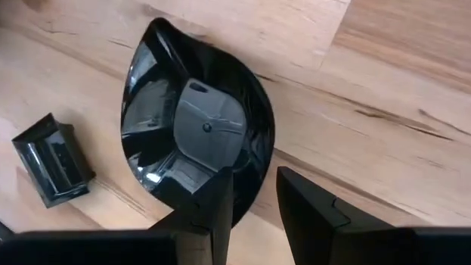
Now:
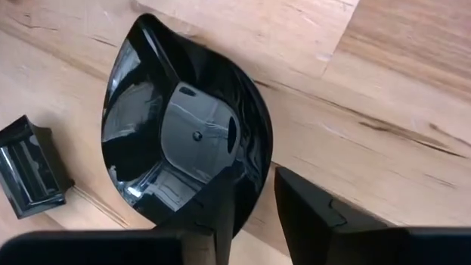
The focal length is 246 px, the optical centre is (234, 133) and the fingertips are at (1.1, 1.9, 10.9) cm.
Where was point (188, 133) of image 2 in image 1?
[199, 125]
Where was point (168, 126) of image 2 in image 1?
[180, 119]
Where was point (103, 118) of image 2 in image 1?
[122, 112]
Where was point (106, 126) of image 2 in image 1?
[126, 119]
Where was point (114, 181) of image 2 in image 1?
[134, 169]
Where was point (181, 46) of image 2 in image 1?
[190, 46]
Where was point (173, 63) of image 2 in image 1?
[183, 62]
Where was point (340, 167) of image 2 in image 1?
[338, 152]
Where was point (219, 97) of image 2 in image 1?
[226, 91]
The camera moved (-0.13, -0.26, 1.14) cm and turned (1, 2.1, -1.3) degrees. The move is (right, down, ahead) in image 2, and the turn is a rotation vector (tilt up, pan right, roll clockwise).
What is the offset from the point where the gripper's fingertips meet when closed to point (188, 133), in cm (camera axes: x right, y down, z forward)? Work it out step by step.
Same point in image 1: (199, 125)
Lens distortion: small
Without the rotation = (199, 125) rotated by (-1, -2.1, 1.3) degrees = (190, 128)
Parallax in y = 128 − 133 = -5 px, too small to triangulate
Depth by eye ≈ 10.8 cm
Right of the camera = (x − centre x) × depth / focal length = (188 − 234) × 10.8 / 246 = -2.0 cm
Down from the camera = (y − centre y) × depth / focal length = (133 − 133) × 10.8 / 246 = 0.0 cm
Offset = (right, down, depth) − fingertips = (-2.0, 0.0, 10.8) − (1.1, 1.9, 10.9) = (-3.1, -1.9, -0.1) cm
Is that point where the fingertips would close? maybe
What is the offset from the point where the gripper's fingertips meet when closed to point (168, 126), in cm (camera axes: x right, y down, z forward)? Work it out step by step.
Same point in image 1: (180, 119)
Lens distortion: small
Without the rotation = (180, 119) rotated by (-1, -2.1, 1.3) degrees = (171, 122)
Parallax in y = 122 − 126 = -4 px, too small to triangulate
Depth by eye ≈ 11.0 cm
Right of the camera = (x − centre x) × depth / focal length = (168 − 234) × 11.0 / 246 = -3.0 cm
Down from the camera = (y − centre y) × depth / focal length = (126 − 133) × 11.0 / 246 = -0.3 cm
Offset = (right, down, depth) − fingertips = (-3.0, -0.3, 11.0) − (1.1, 1.9, 10.9) = (-4.1, -2.2, 0.1) cm
Is that point where the fingertips would close? no
